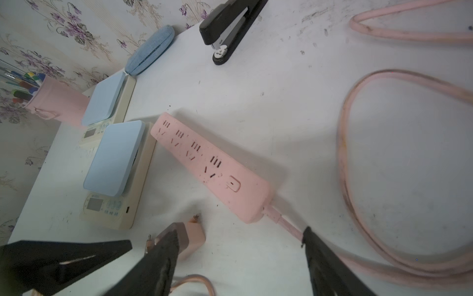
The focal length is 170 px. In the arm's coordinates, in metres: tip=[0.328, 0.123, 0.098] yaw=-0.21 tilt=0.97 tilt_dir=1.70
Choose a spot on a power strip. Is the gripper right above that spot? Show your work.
Power strip: pixel (212, 169)
Spot straight below the gripper: (277, 235)
Error right in the picture ≈ -0.066 m
Error up in the picture ≈ 0.067 m
Picture right, in the arm's axes = (cos(yaw), sin(yaw)) = (cos(-0.21), sin(-0.21)) = (0.978, -0.208)
Picture up, in the arm's axes = (-sin(yaw), cos(yaw)) = (0.208, 0.978)
Move = error right × picture right + error up × picture up = -0.066 × (0.978, -0.208) + 0.067 × (0.208, 0.978) = (-0.051, 0.079) m
New position = tip + move = (0.328, 0.123) + (-0.051, 0.079) = (0.277, 0.202) m
Distance to move = √((-0.051)² + 0.079²) = 0.094 m
Lined up (within 0.02 m)? 0.094 ≥ 0.02, so no
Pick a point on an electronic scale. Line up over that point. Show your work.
Electronic scale: pixel (115, 158)
Spot straight below the gripper: (277, 235)
Error right in the picture ≈ -0.270 m
Error up in the picture ≈ 0.109 m
Picture right, in the arm's axes = (cos(yaw), sin(yaw)) = (cos(-0.21), sin(-0.21)) = (0.978, -0.208)
Picture up, in the arm's axes = (-sin(yaw), cos(yaw)) = (0.208, 0.978)
Move = error right × picture right + error up × picture up = -0.270 × (0.978, -0.208) + 0.109 × (0.208, 0.978) = (-0.241, 0.163) m
New position = tip + move = (0.328, 0.123) + (-0.241, 0.163) = (0.087, 0.286) m
Distance to move = √((-0.241)² + 0.163²) = 0.291 m
Lined up before the move (within 0.02 m)? 0.291 ≥ 0.02, so no
